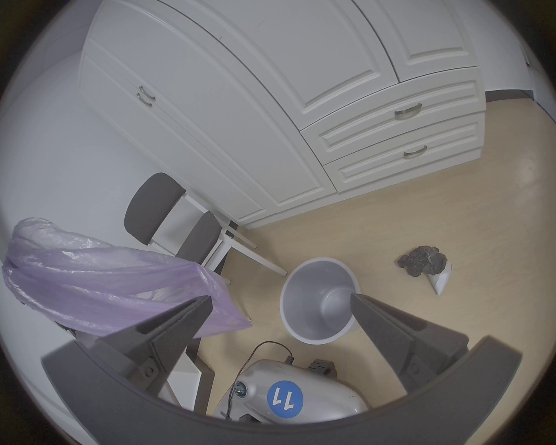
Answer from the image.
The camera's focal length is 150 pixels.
<question>Guess how far the point at (199, 105) is from the lens. (Unit: centimetres) Say it as you would aloud.</question>
<answer>Forty-six centimetres</answer>
<question>the point at (219, 235) vs the point at (204, 165), which is further away</question>
<answer>The point at (204, 165)</answer>
<question>Which would the camera see as farther away: the point at (293, 284) or the point at (338, 197)?</question>
<answer>The point at (338, 197)</answer>
<question>Along the viewing direction, how far away is the point at (232, 165)? (Unit: centimetres) Say it as you would aloud.</question>
<answer>Seventy-one centimetres</answer>
<question>What depth would a depth sensor at the camera report for the point at (174, 109)? (Unit: centimetres) Say it as you would aloud.</question>
<answer>Forty-seven centimetres</answer>
<question>How far do you reckon the point at (204, 165) is from the point at (338, 197)? (Unit: centimetres) Say it as you would aloud.</question>
<answer>Seventy-four centimetres</answer>
